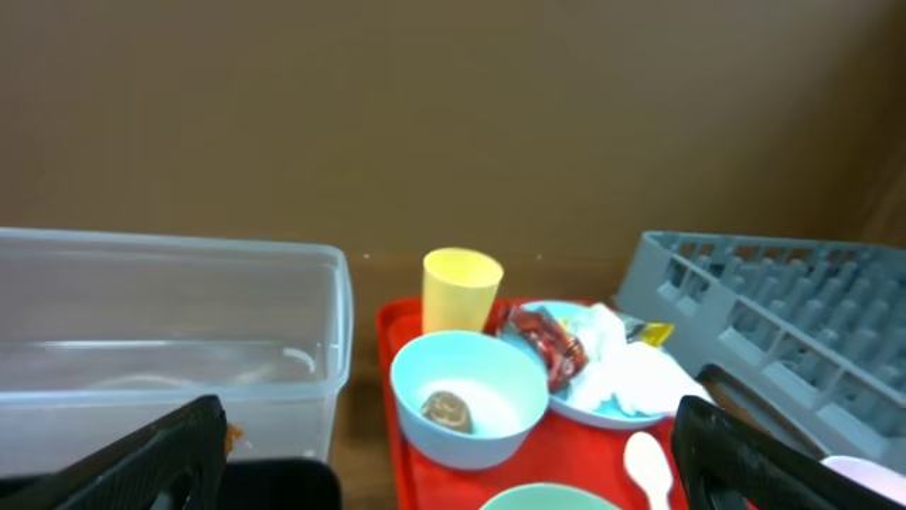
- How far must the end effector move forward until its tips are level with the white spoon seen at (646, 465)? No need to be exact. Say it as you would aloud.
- seventeen centimetres
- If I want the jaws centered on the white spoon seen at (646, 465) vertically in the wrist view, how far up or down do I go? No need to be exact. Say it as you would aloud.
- twenty-two centimetres down
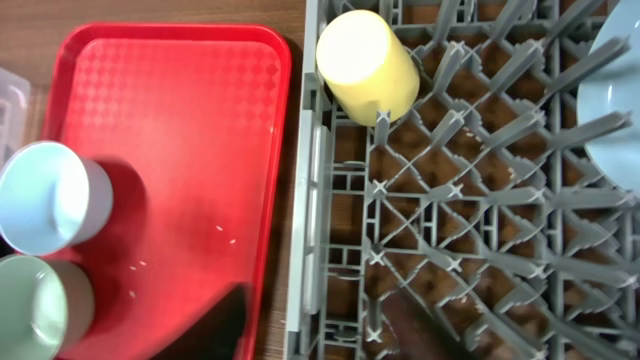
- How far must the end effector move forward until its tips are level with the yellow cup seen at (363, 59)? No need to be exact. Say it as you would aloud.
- eighteen centimetres
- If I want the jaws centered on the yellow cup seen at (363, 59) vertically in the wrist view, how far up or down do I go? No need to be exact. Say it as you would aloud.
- five centimetres up
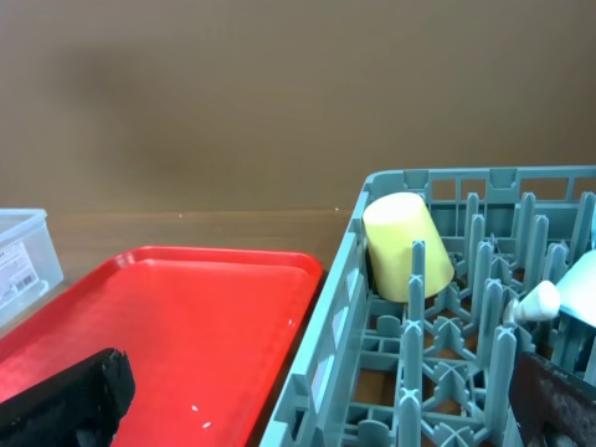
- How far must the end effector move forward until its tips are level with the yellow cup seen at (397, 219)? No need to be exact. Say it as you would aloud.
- twenty-five centimetres
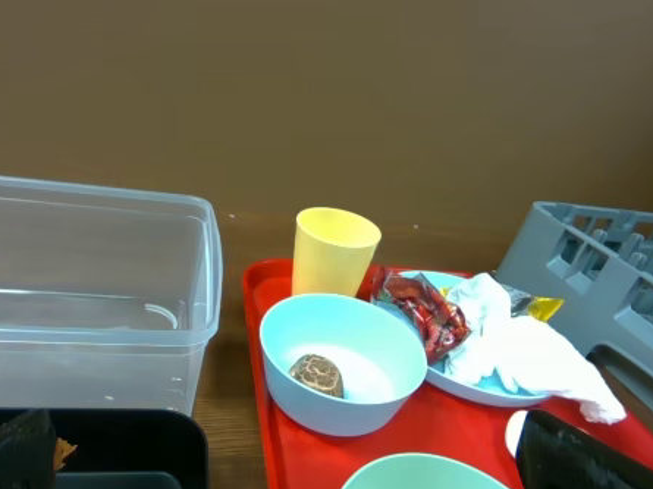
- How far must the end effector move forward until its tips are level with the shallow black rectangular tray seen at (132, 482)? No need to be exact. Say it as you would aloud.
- eleven centimetres
